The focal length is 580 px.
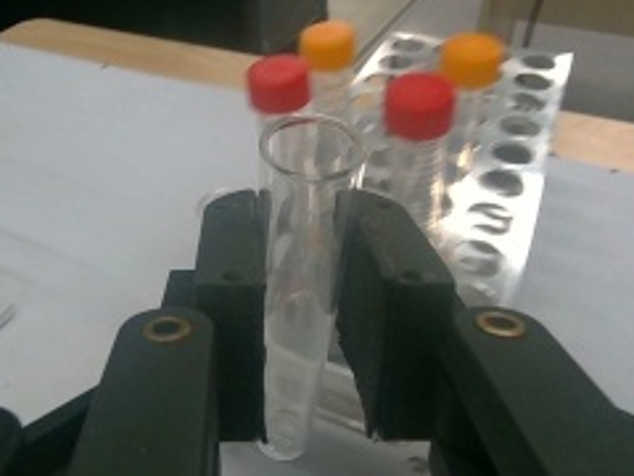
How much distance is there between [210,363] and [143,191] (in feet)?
1.00

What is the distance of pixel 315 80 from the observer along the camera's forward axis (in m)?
0.23

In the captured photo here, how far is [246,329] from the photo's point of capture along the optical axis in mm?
78

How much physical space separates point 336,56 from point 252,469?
6.38 inches

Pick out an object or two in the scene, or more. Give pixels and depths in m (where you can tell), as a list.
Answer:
- uncapped clear test tube (302, 278)
- tall tube rack (476, 154): 0.256 m

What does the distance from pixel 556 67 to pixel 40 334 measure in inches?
11.72

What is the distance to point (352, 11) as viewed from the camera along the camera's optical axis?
7.943 ft

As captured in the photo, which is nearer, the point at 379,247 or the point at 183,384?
the point at 183,384

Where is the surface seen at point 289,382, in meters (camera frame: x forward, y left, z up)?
(0.095, 0.005, -0.024)

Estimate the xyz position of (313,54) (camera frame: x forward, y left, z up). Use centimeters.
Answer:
(21.8, 0.2, 6.9)

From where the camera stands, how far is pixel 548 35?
2.08 metres

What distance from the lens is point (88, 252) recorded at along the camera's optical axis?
0.31 meters

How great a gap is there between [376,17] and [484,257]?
2352mm

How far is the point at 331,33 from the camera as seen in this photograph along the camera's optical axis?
0.717ft

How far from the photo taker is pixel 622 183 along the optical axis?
14.44 inches

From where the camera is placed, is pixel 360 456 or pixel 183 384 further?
pixel 360 456

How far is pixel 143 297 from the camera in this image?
0.945ft

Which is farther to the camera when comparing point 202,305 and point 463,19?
point 463,19
